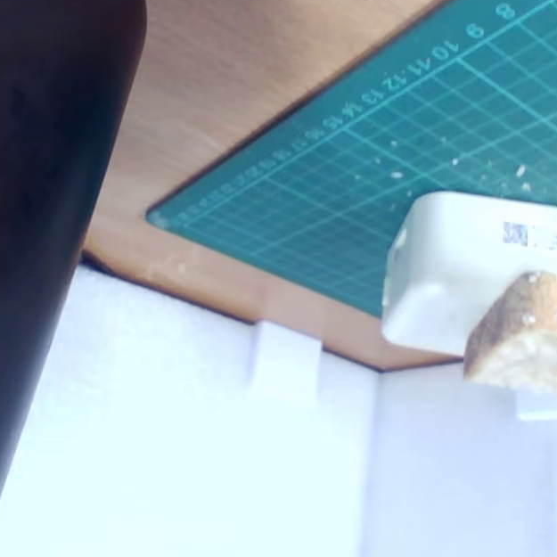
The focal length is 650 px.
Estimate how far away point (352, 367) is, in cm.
75.3
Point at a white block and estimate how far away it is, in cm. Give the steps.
Location: (286, 350)
Endpoints: (281, 400), (289, 329)
Apparent size = sqrt((289 - 281)**2 + (400 - 329)**2) = 71 px
Real size ~ 7.4 cm
Depth = focal length * real size / apparent size = 650 * 7.4 / 71 = 67.7 cm
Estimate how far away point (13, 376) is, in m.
0.172
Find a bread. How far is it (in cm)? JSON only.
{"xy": [544, 353], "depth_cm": 35.3}
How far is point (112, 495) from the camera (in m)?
0.568
